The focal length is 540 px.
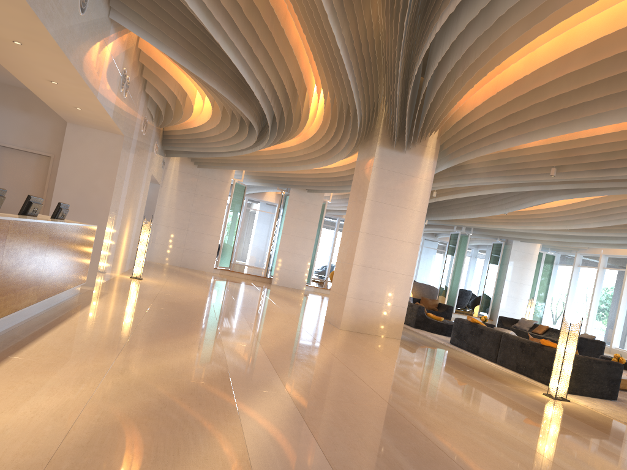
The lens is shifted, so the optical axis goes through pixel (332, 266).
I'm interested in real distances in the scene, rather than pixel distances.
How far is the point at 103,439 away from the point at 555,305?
878 inches

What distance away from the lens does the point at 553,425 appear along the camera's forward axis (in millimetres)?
5672

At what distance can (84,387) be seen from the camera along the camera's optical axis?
3831 mm

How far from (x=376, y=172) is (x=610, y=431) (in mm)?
5983

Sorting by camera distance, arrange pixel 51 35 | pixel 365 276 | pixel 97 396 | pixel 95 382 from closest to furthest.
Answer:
pixel 97 396
pixel 95 382
pixel 51 35
pixel 365 276

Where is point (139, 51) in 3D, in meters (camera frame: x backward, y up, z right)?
(-8.98, 3.55, -3.18)

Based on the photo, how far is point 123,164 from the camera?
31.5 feet

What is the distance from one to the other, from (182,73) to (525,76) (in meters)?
6.29

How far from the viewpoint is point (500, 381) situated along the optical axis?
309 inches

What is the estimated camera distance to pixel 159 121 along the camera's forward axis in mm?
13550

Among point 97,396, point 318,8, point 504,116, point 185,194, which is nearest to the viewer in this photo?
point 97,396

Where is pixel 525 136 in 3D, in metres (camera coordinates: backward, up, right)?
(-8.09, 1.94, 2.87)

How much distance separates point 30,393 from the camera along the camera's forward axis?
348cm

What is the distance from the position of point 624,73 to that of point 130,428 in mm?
6010

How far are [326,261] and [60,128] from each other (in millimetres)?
19359

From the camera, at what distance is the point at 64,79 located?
5.96 metres

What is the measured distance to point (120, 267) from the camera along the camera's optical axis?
473 inches

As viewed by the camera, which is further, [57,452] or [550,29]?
[550,29]

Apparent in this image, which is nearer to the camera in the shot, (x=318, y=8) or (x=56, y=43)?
(x=56, y=43)

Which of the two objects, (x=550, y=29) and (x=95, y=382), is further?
(x=550, y=29)

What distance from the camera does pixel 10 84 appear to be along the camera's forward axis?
8.77 meters

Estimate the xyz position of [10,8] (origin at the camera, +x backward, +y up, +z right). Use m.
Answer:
(-4.07, 1.94, -2.42)

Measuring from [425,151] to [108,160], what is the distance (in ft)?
18.7
